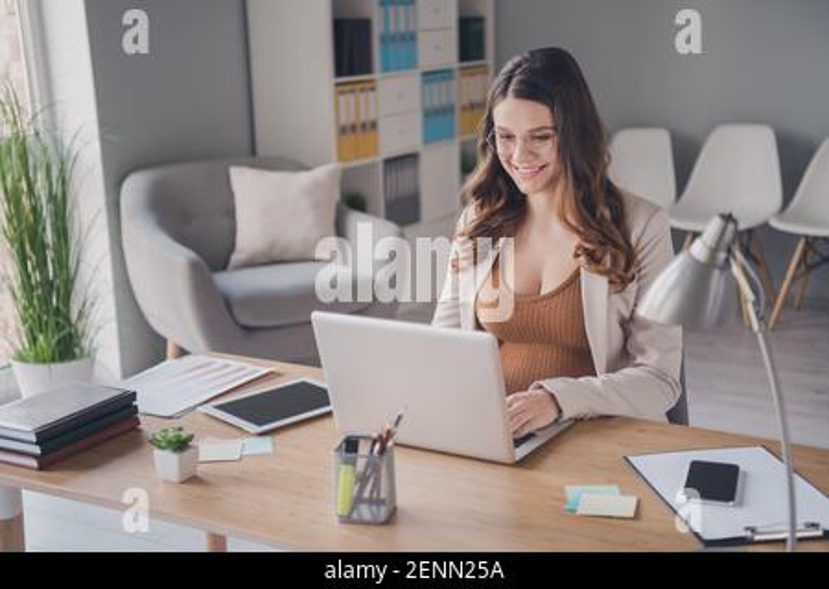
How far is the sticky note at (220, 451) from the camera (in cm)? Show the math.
Edges: (198, 451), (242, 450)
Real span across the line of sight ≈ 7.1 cm
Span in the image = sqrt((242 - 198)^2 + (451 - 450)^2) = 44 px
Focal length ≈ 1090 px
Depth = focal length * real span / span in the image = 1090 * 7.1 / 44 = 175.9 cm
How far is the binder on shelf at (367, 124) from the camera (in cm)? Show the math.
Edges: (368, 81), (368, 158)
Real span across the line of sight ≈ 33.8 cm
Span in the image = 158 - 81 = 77 px
Depth = focal length * real span / span in the image = 1090 * 33.8 / 77 = 478.5 cm
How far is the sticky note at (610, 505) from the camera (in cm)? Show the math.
Edges: (578, 504), (637, 507)
Real span across the line of sight ≈ 8.2 cm
Span in the image = sqrt((637 - 578)^2 + (507 - 504)^2) = 59 px
Depth = focal length * real span / span in the image = 1090 * 8.2 / 59 = 151.5 cm
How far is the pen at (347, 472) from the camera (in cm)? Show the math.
Edges: (349, 436), (342, 519)
Real span across the line of sight ≈ 11.5 cm
Span in the image = sqrt((349 - 342)^2 + (519 - 436)^2) = 83 px
Depth = focal length * real span / span in the image = 1090 * 11.5 / 83 = 151.0 cm
